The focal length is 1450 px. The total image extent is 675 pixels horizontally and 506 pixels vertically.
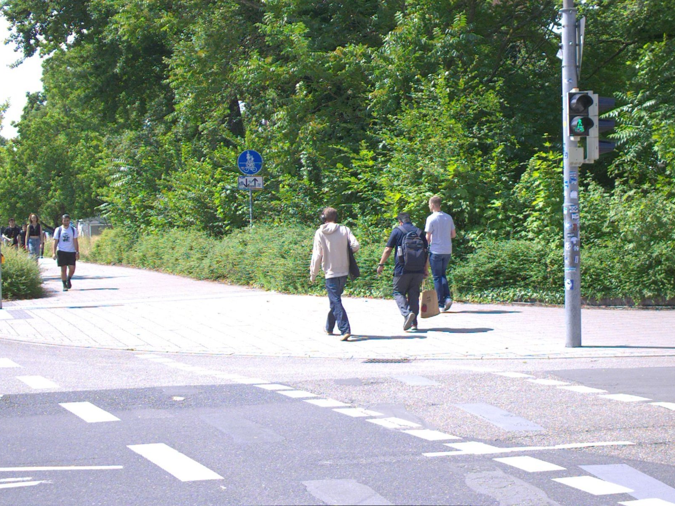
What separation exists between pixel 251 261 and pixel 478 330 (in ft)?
42.9

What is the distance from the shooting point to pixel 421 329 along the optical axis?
19.7 metres

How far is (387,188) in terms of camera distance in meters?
29.0

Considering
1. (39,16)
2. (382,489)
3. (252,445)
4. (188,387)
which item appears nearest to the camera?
(382,489)

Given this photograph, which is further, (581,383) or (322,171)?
(322,171)

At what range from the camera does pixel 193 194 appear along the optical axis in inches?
1742

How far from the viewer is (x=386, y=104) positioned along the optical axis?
28199 mm

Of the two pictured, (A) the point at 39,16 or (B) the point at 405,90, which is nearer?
(B) the point at 405,90

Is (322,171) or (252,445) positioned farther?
(322,171)

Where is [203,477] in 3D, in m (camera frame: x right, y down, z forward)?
(-0.78, 1.31, 8.50)

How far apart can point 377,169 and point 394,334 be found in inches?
351

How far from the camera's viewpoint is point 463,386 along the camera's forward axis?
43.4ft

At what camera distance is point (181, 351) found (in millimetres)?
18386

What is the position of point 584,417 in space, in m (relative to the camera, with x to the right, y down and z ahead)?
(1.89, 1.25, 11.06)

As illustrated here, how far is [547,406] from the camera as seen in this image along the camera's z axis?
1179 centimetres

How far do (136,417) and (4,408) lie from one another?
148cm

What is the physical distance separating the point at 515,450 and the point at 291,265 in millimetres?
18842

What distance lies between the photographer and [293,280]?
28560mm

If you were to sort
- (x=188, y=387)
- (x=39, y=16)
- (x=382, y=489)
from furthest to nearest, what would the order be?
(x=39, y=16) → (x=188, y=387) → (x=382, y=489)

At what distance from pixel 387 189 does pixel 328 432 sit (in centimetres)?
1829

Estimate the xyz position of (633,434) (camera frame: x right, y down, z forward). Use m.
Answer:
(2.07, 1.26, 10.08)

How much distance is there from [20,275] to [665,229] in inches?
544

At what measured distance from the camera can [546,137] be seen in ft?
93.4
